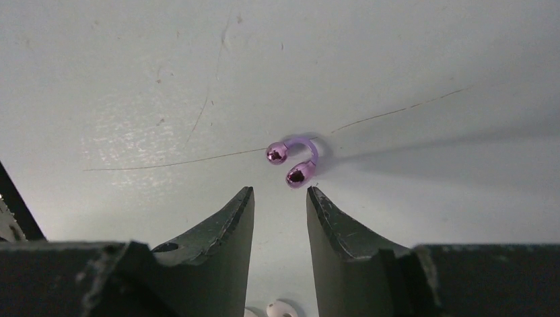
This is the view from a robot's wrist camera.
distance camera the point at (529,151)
Roughly 13.3cm
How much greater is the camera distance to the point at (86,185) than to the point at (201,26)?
Roughly 7.8cm
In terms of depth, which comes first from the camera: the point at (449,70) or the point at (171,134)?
The point at (449,70)
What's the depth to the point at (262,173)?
Roughly 18.0cm
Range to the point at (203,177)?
Roughly 19.5cm
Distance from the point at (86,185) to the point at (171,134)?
Roughly 10.5cm
